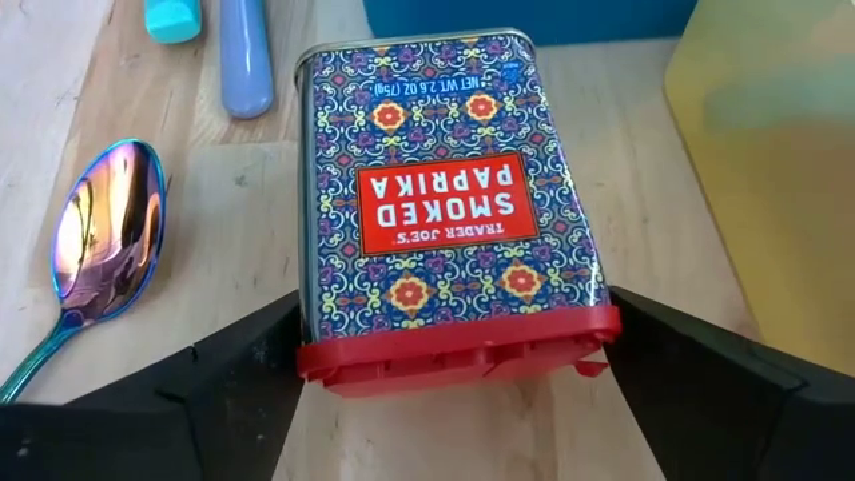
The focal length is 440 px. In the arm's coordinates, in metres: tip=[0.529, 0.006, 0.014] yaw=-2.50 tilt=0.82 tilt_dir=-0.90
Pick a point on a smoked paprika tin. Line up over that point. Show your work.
Smoked paprika tin: pixel (448, 201)
Going straight down, the gripper lands at: (467, 311)
Gap right in the image ≈ -0.005 m
Gap up in the image ≈ 0.014 m
Image right, in the arm's axes = (cos(yaw), sin(yaw)) = (cos(-2.50), sin(-2.50)) = (-0.801, -0.598)
Image up, in the arm's axes = (-sin(yaw), cos(yaw)) = (0.598, -0.801)
Move = gap right · image right + gap up · image up = -0.005 · (-0.801, -0.598) + 0.014 · (0.598, -0.801) = (0.012, -0.008) m
Target = tip + move = (0.529, 0.006) + (0.012, -0.008) = (0.541, -0.002) m
Distance to move = √(0.012² + (-0.008)²) = 0.014 m
Lined up already (within 0.02 m)? 0.014 < 0.02, so yes
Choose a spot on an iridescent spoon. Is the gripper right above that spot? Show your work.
Iridescent spoon: pixel (100, 241)
Going straight down, the gripper lands at: (467, 311)
Gap right in the image ≈ -0.100 m
Gap up in the image ≈ 0.020 m
Image right, in the arm's axes = (cos(yaw), sin(yaw)) = (cos(-2.50), sin(-2.50)) = (-0.801, -0.598)
Image up, in the arm's axes = (-sin(yaw), cos(yaw)) = (0.598, -0.801)
Move = gap right · image right + gap up · image up = -0.100 · (-0.801, -0.598) + 0.020 · (0.598, -0.801) = (0.092, 0.044) m
Target = tip + move = (0.529, 0.006) + (0.092, 0.044) = (0.621, 0.050) m
Distance to move = √(0.092² + 0.044²) = 0.102 m
Lined up (within 0.02 m)? 0.102 ≥ 0.02, so no
